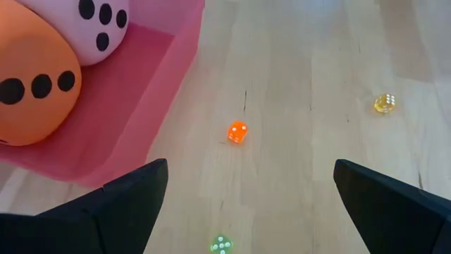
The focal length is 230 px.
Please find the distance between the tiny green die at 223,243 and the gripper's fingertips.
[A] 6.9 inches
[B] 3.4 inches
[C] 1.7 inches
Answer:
B
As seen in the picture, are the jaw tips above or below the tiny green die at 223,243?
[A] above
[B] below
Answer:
A
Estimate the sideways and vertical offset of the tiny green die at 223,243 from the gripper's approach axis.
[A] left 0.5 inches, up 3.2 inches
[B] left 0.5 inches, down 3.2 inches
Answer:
B
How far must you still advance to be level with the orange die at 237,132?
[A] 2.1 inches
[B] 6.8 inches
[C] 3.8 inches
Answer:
C
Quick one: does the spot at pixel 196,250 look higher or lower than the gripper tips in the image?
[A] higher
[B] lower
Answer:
B
